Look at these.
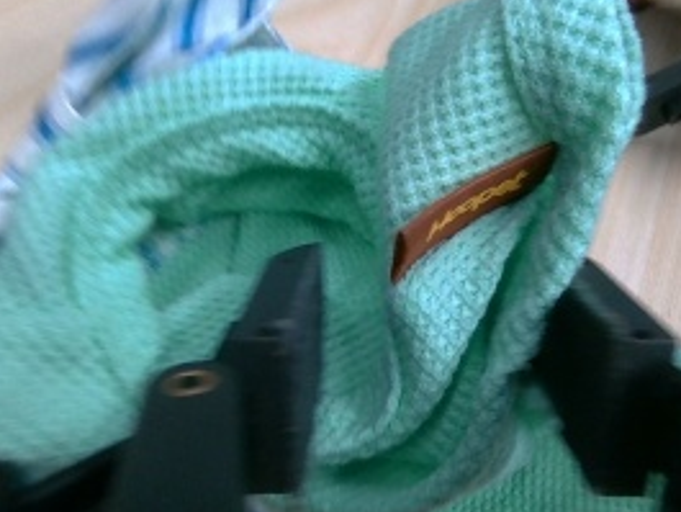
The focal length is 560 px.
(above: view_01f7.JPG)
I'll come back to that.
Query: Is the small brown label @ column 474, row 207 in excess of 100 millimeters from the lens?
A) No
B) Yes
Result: A) No
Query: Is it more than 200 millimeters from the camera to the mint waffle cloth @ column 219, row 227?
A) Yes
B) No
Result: B) No
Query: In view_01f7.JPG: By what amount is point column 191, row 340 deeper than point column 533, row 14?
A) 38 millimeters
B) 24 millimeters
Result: B) 24 millimeters
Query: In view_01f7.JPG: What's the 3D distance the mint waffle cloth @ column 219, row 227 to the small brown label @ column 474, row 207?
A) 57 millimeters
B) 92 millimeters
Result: A) 57 millimeters
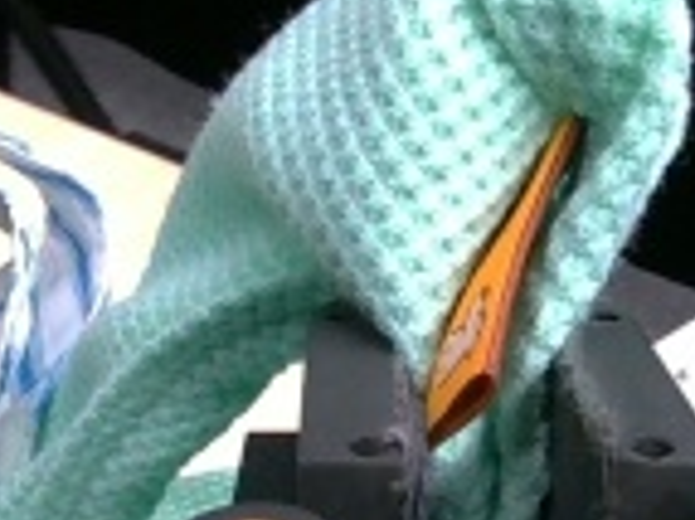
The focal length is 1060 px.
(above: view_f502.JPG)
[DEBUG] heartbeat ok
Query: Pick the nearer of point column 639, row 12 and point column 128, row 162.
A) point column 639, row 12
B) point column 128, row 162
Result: A) point column 639, row 12
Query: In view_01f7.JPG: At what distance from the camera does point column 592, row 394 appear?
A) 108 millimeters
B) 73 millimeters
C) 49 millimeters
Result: B) 73 millimeters
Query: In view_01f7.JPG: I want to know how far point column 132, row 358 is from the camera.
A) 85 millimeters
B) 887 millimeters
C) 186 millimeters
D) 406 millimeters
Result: A) 85 millimeters
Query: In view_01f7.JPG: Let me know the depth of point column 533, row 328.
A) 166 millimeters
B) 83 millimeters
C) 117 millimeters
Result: B) 83 millimeters
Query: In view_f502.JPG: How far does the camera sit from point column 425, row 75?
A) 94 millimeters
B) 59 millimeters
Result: A) 94 millimeters
